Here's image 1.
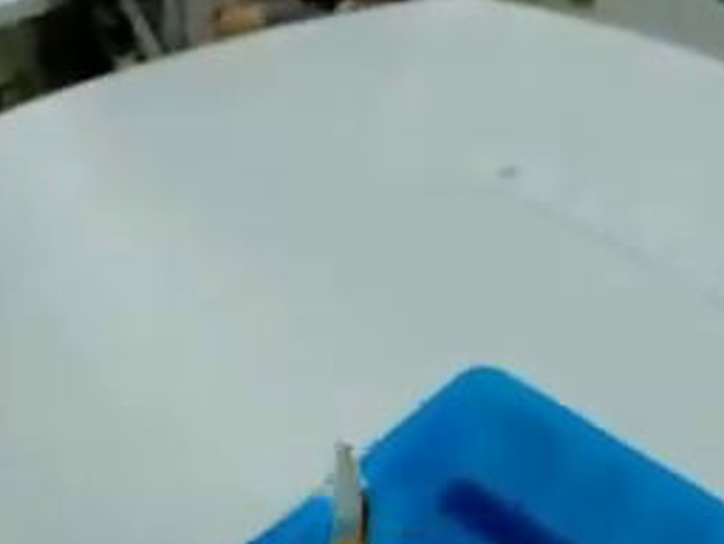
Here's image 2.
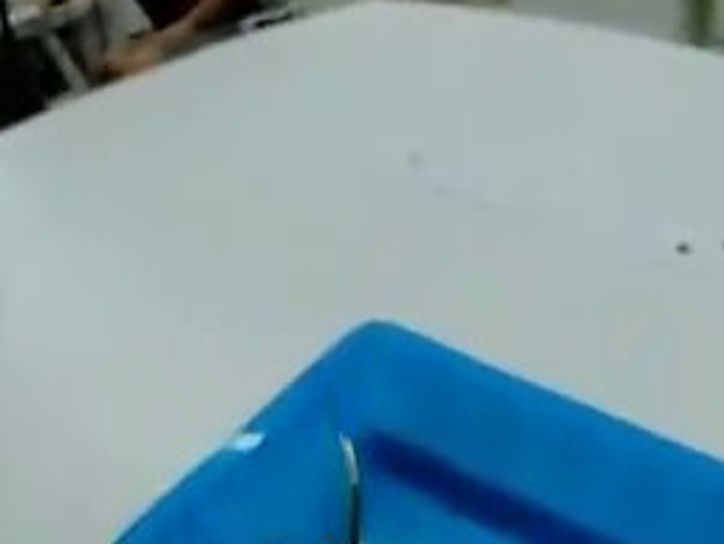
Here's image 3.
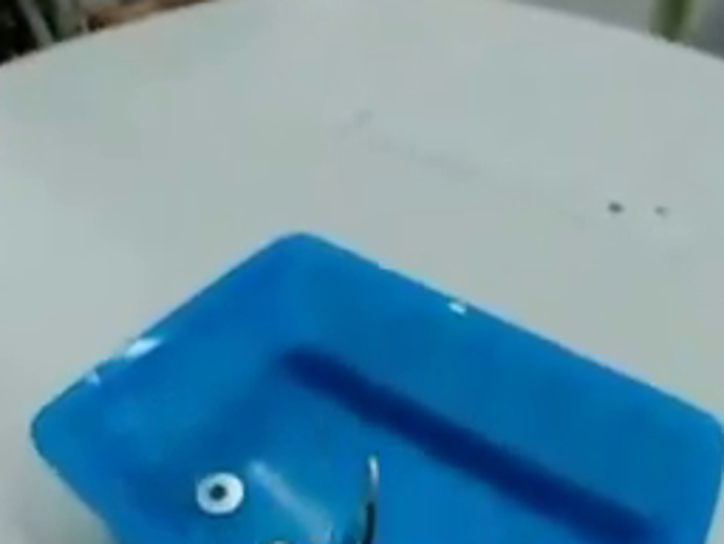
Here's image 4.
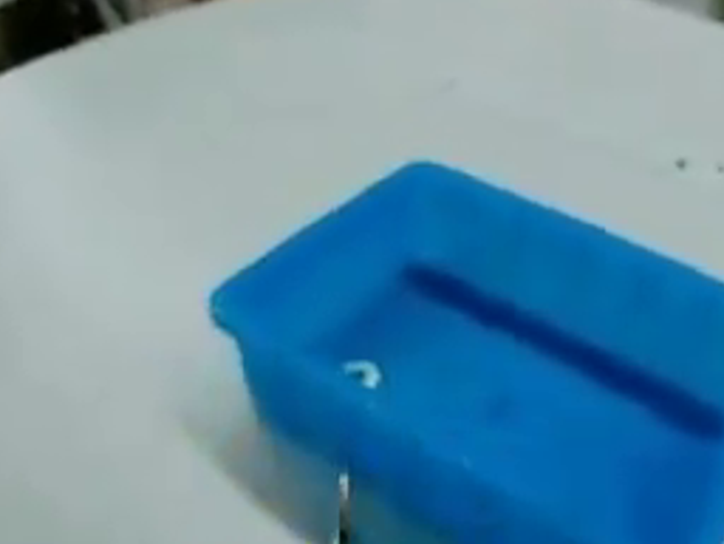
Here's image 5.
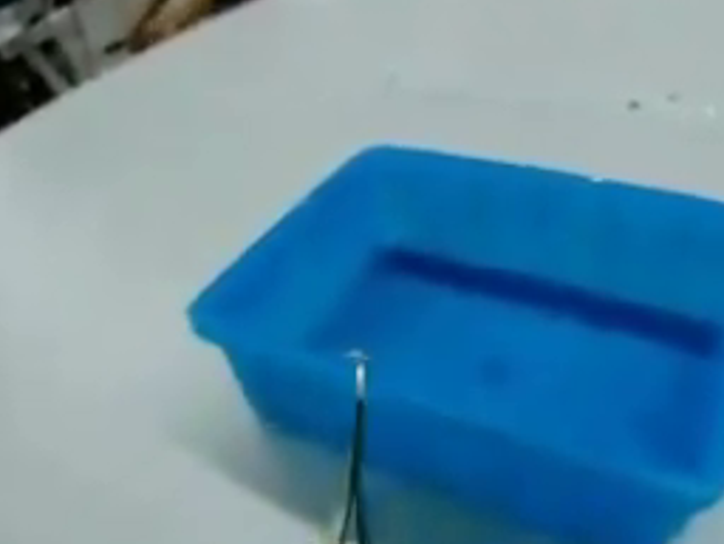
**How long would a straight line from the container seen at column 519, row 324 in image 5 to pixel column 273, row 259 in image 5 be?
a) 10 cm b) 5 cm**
a

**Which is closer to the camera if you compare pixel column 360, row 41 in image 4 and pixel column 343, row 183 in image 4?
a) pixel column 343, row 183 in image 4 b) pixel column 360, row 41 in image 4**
a

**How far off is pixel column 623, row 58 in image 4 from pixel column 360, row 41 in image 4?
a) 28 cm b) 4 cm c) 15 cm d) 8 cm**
a

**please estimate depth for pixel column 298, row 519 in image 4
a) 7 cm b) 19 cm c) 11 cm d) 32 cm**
b

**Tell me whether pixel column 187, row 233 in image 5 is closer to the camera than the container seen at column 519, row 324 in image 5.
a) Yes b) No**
b

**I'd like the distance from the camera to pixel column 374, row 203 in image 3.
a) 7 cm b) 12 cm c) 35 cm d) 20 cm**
c

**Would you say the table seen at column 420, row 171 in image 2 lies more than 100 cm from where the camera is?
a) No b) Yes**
a

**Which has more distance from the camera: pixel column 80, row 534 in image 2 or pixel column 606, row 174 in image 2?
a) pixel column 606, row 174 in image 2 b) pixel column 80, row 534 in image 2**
a

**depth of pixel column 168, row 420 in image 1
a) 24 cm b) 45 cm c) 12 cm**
a

